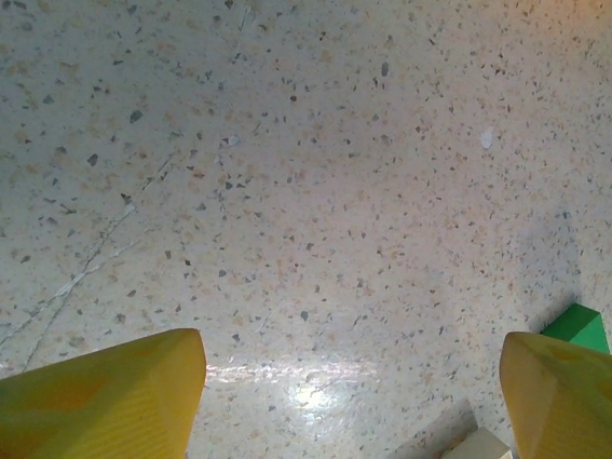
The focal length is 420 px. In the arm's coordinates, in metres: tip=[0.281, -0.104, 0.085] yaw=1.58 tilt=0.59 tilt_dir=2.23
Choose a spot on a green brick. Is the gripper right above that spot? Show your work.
Green brick: at (579, 326)
Where the gripper would land: (259, 267)
Error right in the image ≈ 0.174 m
Error up in the image ≈ -0.055 m
Image right, in the arm's axes = (cos(yaw), sin(yaw)) = (cos(1.58), sin(1.58)) = (-0.009, 1.000)
Image up, in the arm's axes = (-sin(yaw), cos(yaw)) = (-1.000, -0.009)
Move = error right * image right + error up * image up = 0.174 * (-0.009, 1.000) + (-0.055) * (-1.000, -0.009) = (0.053, 0.174) m
New position = tip + move = (0.281, -0.104) + (0.053, 0.174) = (0.334, 0.070) m
Distance to move = sqrt(0.053^2 + 0.174^2) = 0.182 m
Lined up (within 0.02 m)? 0.182 >= 0.02, so no
